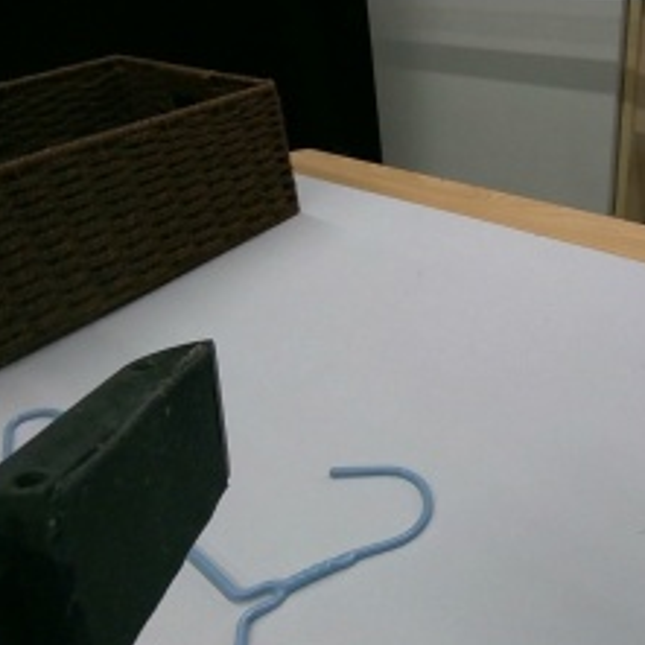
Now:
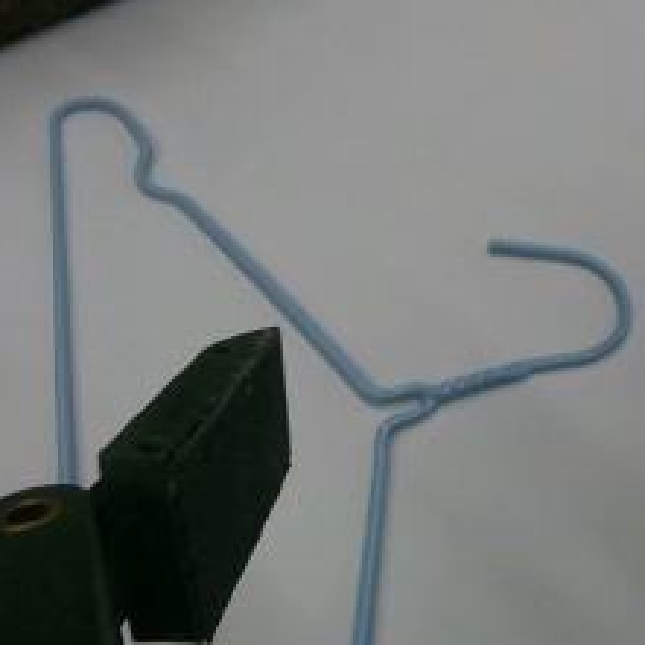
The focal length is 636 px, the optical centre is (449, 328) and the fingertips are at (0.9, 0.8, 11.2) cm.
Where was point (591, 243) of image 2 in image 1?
[404, 459]
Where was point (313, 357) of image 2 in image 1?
[194, 575]
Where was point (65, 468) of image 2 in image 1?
out of view
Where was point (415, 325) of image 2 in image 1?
[273, 538]
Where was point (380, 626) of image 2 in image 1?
out of view
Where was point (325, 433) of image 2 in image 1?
[196, 634]
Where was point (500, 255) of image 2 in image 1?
[338, 478]
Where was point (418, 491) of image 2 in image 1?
out of view
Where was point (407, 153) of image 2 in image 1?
[274, 414]
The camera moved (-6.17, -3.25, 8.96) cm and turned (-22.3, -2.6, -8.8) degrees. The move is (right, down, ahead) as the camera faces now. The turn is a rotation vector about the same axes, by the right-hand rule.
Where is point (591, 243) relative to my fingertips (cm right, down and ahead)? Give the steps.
Same point in image 1: (404, 459)
Lens distortion: small
Without the rotation = (404, 459) rotated by (22.3, 2.6, 8.8) degrees = (433, 203)
Shift in x = 433 - 591 = -158 px
Pixels from centre = 433 - 449 = -16 px
Depth = (focal length · move right - pixels from centre · move ahead) / shift = (636 · (-6.17) - (-16) · 8.96) / (-158) = (-3924.12 - (-143.36)) / (-158) = -3780.76 / (-158) = 23.9 cm
Right of the camera = (x - centre x) · depth / focal length = (591 - 449) · 23.9 / 636 = 5.3 cm
Down from the camera = (y - centre y) · depth / focal length = (243 - 328) · 23.9 / 636 = -3.2 cm
Offset = (right, down, depth) - fingertips = (5.3, -3.2, 23.9) - (0.9, 0.8, 11.2) = (4.4, -4.0, 12.7) cm
If I closed now, would that point be between the fingertips? no
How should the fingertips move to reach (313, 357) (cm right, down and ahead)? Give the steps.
Same point in image 1: (194, 575)
Lens distortion: small
Without the rotation = (194, 575) rotated by (22.3, 2.6, 8.8) degrees = (227, 279)
Shift in x = 227 - 313 = -86 px
Pixels from centre = 227 - 449 = -222 px
Depth = (focal length · move right - pixels from centre · move ahead) / shift = (636 · (-6.17) - (-222) · 8.96) / (-86) = (-3924.12 - (-1989.12)) / (-86) = -1935 / (-86) = 22.5 cm
Right of the camera = (x - centre x) · depth / focal length = (313 - 449) · 22.5 / 636 = -4.8 cm
Down from the camera = (y - centre y) · depth / focal length = (357 - 328) · 22.5 / 636 = 1.0 cm
Offset = (right, down, depth) - fingertips = (-4.8, 1.0, 22.5) - (0.9, 0.8, 11.2) = (-5.7, 0.2, 11.3) cm
If I closed now, would that point be between the fingertips? no
